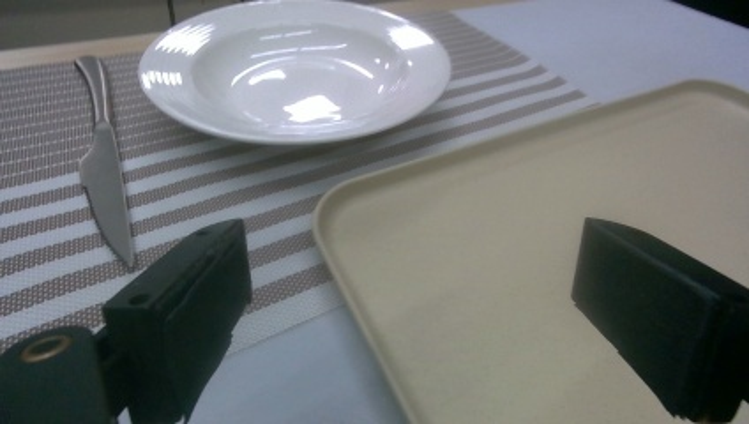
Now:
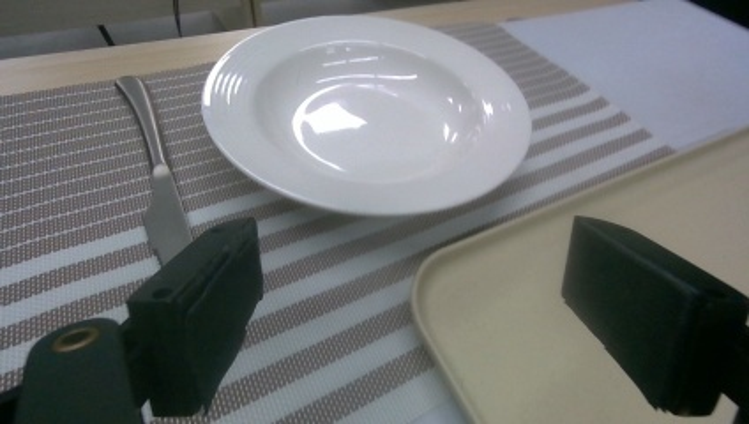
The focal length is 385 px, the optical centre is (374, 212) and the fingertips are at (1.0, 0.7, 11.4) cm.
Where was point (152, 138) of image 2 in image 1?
[100, 102]
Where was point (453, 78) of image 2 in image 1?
[378, 41]
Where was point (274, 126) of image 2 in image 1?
[211, 88]
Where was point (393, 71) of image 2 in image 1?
[324, 42]
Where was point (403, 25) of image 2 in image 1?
[336, 4]
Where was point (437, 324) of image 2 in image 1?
[340, 247]
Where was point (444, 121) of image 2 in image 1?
[372, 78]
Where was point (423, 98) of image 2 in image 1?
[353, 62]
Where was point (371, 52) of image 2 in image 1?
[305, 27]
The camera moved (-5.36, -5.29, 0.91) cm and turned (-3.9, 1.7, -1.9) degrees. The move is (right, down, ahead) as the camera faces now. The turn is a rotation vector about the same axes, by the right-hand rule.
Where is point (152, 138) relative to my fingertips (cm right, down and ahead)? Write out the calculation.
Same point in image 1: (100, 102)
Lens distortion: small
Corrected for the turn = (100, 102) rotated by (3.9, -1.7, 1.9) degrees = (80, 60)
Disparity in y = 60 − 138 = -78 px
Pixels from centre = 60 − 212 = -152 px
Depth = (focal length × move down − pixels from centre × move ahead) ÷ disparity = (385 × (-5.29) − (-152) × 0.91) ÷ (-78) = (-2036.65 − (-138.32)) ÷ (-78) = -1898.33 ÷ (-78) = 24.3 cm
Right of the camera = (x − centre x) × depth ÷ focal length = (152 − 374) × 24.3 ÷ 385 = -14.0 cm
Down from the camera = (y − centre y) × depth ÷ focal length = (138 − 212) × 24.3 ÷ 385 = -4.7 cm
Offset = (right, down, depth) − fingertips = (-14.0, -4.7, 24.3) − (1.0, 0.7, 11.4) = (-15.0, -5.4, 12.9) cm
Between the fingers? no
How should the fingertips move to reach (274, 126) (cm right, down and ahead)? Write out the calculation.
Same point in image 1: (211, 88)
Lens distortion: small
Corrected for the turn = (211, 88) rotated by (3.9, -1.7, 1.9) degrees = (198, 51)
Disparity in x = 198 − 274 = -76 px
Pixels from centre = 198 − 374 = -176 px
Depth = (focal length × move right − pixels from centre × move ahead) ÷ disparity = (385 × (-5.36) − (-176) × 0.91) ÷ (-76) = (-2063.6 − (-160.16)) ÷ (-76) = -1903.44 ÷ (-76) = 25.0 cm
Right of the camera = (x − centre x) × depth ÷ focal length = (274 − 374) × 25.0 ÷ 385 = -6.5 cm
Down from the camera = (y − centre y) × depth ÷ focal length = (126 − 212) × 25.0 ÷ 385 = -5.6 cm
Offset = (right, down, depth) − fingertips = (-6.5, -5.6, 25.0) − (1.0, 0.7, 11.4) = (-7.5, -6.3, 13.6) cm
Between the fingers? no
